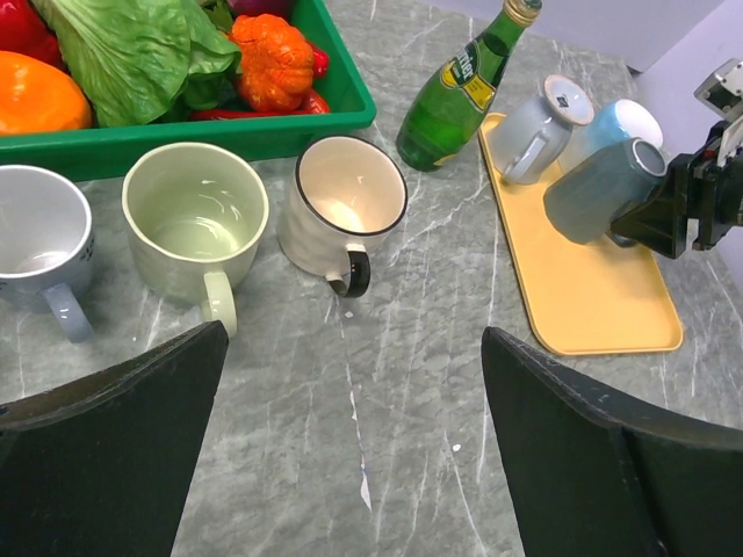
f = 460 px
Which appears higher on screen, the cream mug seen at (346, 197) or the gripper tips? The cream mug seen at (346, 197)
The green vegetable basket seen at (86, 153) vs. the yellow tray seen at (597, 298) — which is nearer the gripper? The green vegetable basket
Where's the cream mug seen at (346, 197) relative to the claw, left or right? Left
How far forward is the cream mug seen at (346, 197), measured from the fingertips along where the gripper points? 23.9cm
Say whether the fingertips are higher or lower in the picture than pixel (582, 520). Higher
